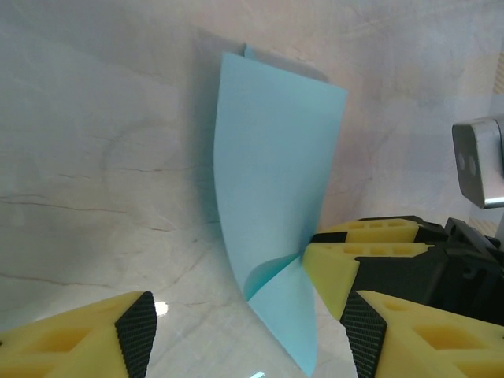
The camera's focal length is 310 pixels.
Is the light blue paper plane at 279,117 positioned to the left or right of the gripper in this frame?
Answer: right
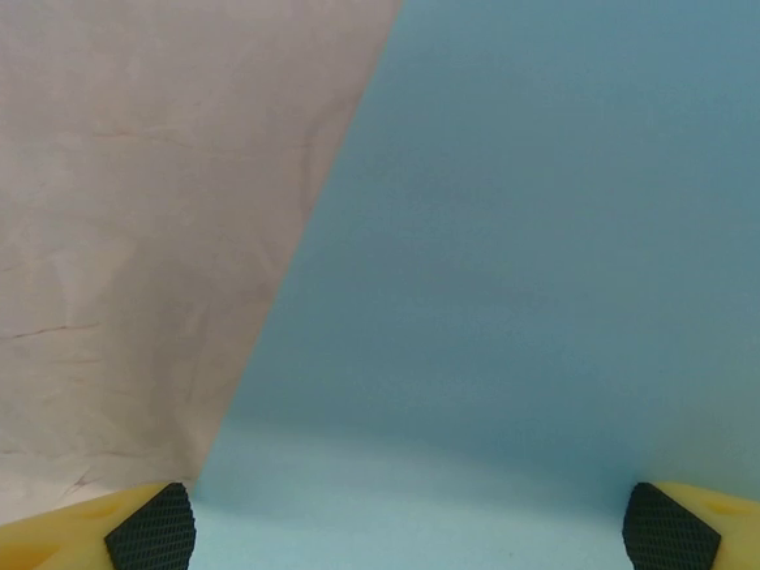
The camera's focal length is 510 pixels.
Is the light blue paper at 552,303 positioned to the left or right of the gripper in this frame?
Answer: right
